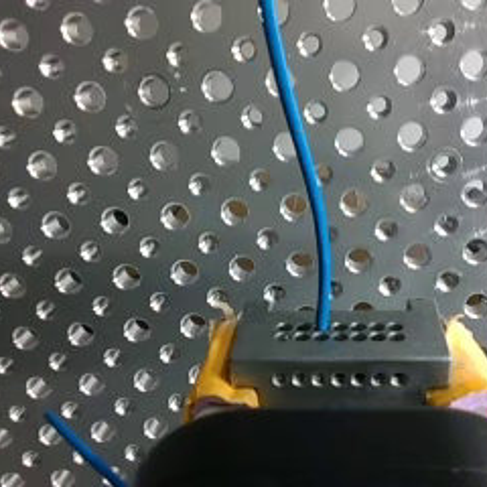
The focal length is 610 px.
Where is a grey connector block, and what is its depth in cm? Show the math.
Pixel: (370, 364)
Opposite edges: (232, 356), (449, 353)
Size in the image = √((449 - 232)² + (356 - 353)²) = 217 px
Actual size ≈ 4.1 cm
Distance = focal length × actual size / size in the image = 610 × 4.1 / 217 = 11.5 cm
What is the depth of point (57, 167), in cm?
19.9
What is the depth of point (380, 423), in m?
0.08
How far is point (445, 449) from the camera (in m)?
0.08
